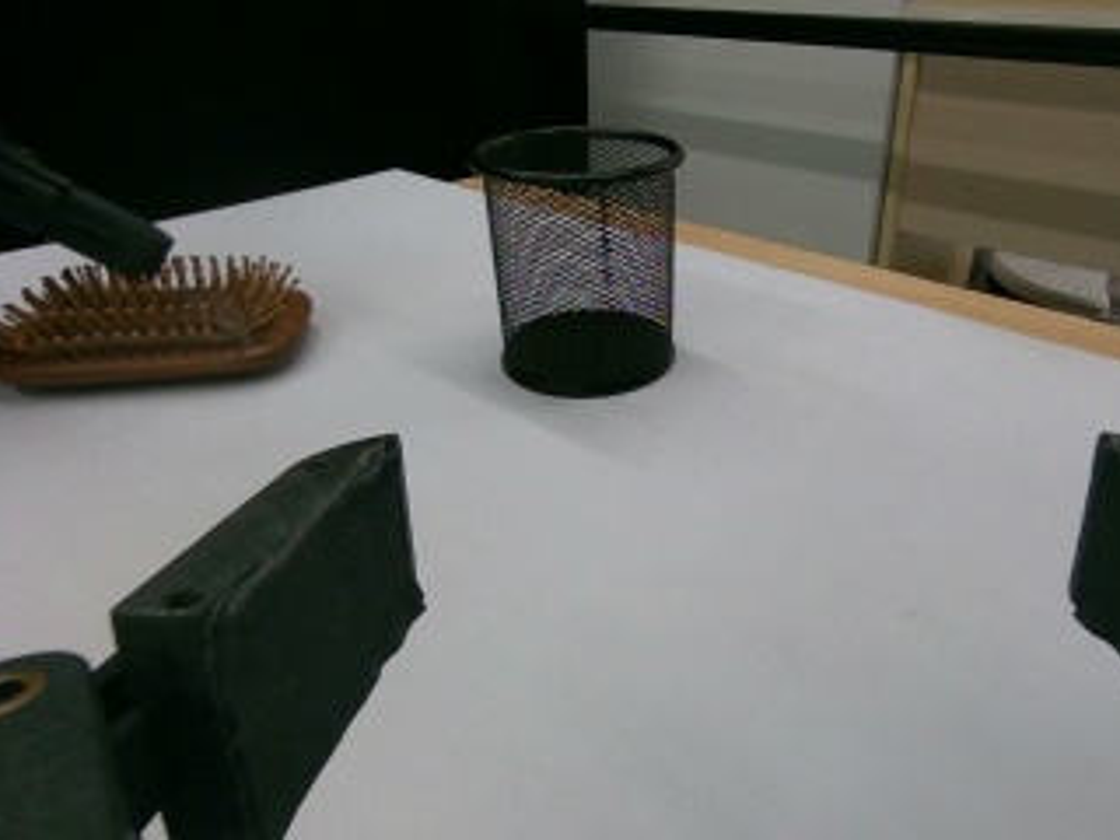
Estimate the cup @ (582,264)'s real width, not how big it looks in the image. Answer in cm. Maybe 7.6 cm.
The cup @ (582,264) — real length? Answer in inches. 5.0 in end to end.
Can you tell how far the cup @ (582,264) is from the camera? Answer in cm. Its depth is about 30.4 cm.
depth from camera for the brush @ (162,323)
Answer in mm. Roughly 349 mm from the viewpoint.
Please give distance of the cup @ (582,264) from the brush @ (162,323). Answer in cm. The distance is about 20.6 cm.
